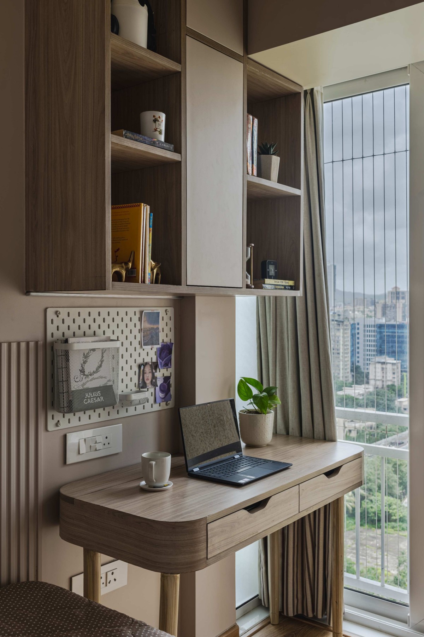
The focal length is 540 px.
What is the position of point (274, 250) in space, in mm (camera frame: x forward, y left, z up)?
(2275, -262, 287)

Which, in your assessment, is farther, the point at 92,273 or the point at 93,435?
the point at 93,435

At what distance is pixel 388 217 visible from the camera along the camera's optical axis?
7.68 feet

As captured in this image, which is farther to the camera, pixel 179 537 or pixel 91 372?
pixel 91 372

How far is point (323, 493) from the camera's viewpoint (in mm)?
1904

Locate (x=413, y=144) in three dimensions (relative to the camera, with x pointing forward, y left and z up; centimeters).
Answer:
(225, -83, 72)

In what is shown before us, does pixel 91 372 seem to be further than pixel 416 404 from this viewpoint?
No

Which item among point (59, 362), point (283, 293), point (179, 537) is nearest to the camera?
point (179, 537)

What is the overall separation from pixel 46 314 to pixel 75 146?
506 mm

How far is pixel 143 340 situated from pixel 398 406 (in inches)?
44.4

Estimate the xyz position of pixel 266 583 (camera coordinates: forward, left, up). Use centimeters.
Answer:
(251, -25, -122)

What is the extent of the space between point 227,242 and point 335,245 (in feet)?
2.70

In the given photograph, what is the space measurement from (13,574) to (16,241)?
3.12ft

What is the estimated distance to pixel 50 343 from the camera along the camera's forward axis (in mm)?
1665

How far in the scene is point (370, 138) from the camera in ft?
7.82

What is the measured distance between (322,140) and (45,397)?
1639 millimetres

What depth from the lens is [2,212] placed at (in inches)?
61.5

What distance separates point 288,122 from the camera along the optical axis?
221cm

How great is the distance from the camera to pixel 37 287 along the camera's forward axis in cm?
157

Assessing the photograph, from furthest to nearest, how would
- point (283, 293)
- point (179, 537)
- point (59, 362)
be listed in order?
point (283, 293), point (59, 362), point (179, 537)

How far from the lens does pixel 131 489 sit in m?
1.65

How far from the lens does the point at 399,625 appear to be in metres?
2.28

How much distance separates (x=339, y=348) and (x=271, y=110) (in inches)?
42.4
